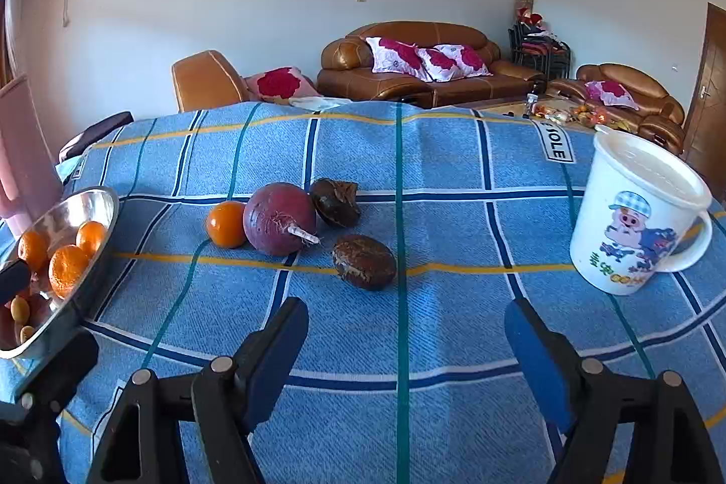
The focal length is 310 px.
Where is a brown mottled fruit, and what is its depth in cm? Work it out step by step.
Location: (364, 262)
Edge pixels: (333, 248), (394, 276)
Apparent span = √((394 - 333)² + (276 - 248)²) = 67 px
True span ≈ 4.0 cm
Depth = focal length · true span / apparent span = 310 · 4.0 / 67 = 18.5 cm
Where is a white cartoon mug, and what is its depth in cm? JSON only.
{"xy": [645, 196], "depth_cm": 14.0}
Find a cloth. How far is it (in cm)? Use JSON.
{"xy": [452, 443], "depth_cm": 11.3}
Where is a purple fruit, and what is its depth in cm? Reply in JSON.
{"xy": [280, 214], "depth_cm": 18.7}
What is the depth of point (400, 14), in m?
2.53
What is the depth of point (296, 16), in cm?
200.1
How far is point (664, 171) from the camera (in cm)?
15.9
